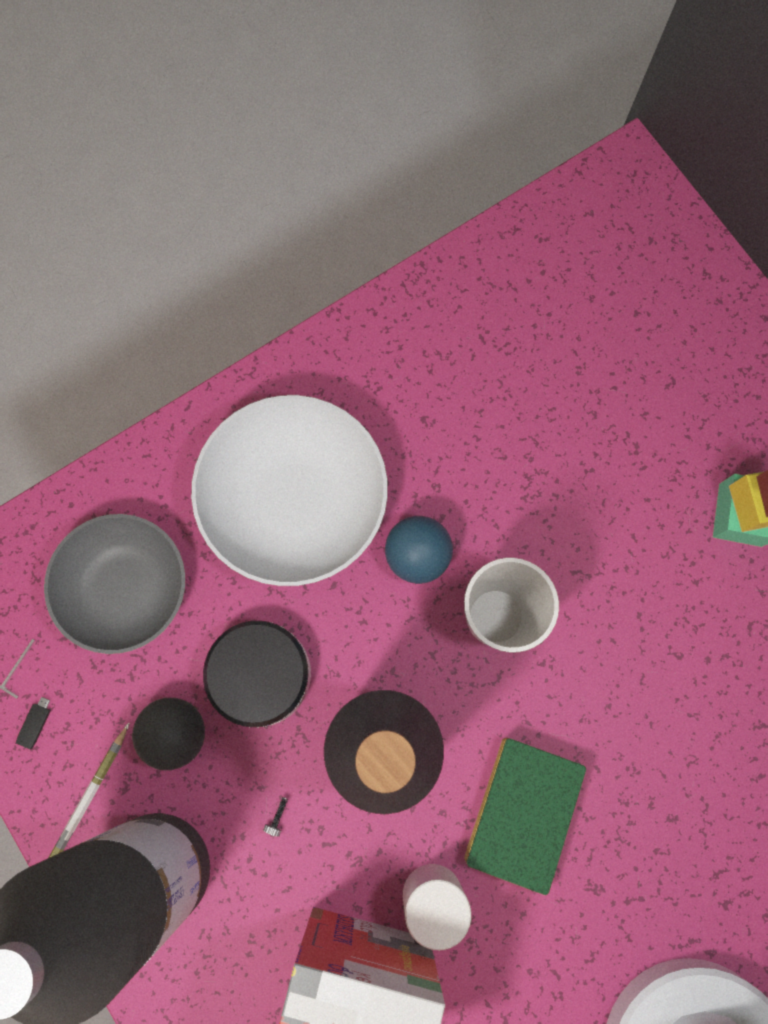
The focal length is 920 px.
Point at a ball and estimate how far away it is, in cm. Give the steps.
Location: (168, 733)
Edges: (152, 767), (185, 701)
Size in the image = sqrt((185 - 152)**2 + (767 - 701)**2) = 74 px
Physical size ~ 5.5 cm
Depth = focal length * physical size / size in the image = 920 * 5.5 / 74 = 68.4 cm
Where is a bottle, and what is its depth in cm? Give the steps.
Location: (95, 917)
Edges: (65, 850), (126, 983)
Size in the image = sqrt((126 - 65)**2 + (983 - 850)**2) = 146 px
Physical size ~ 8.2 cm
Depth = focal length * physical size / size in the image = 920 * 8.2 / 146 = 51.7 cm
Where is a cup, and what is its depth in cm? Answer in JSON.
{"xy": [511, 605], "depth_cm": 78.1}
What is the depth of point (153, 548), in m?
0.78
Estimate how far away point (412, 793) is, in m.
0.56
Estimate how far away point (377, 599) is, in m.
0.79
